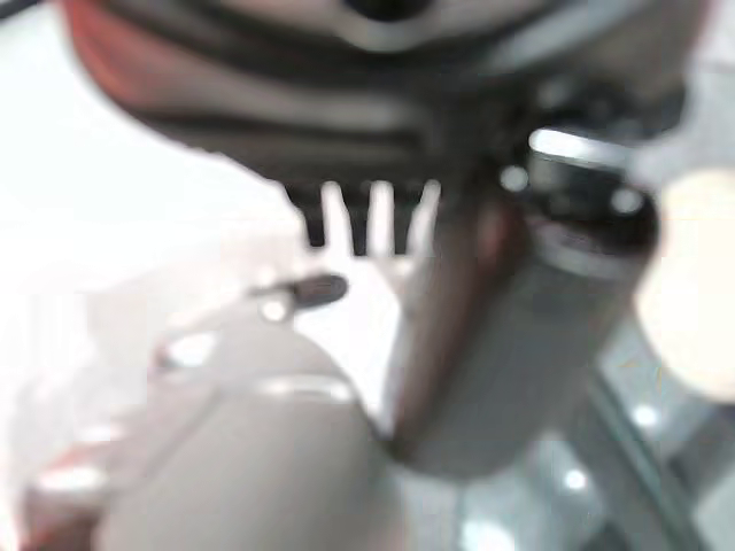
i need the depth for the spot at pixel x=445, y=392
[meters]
0.076
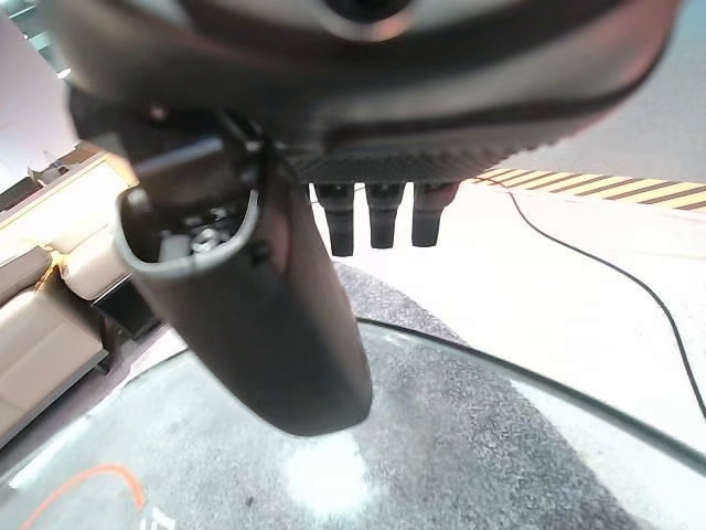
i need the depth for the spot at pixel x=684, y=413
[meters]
0.304
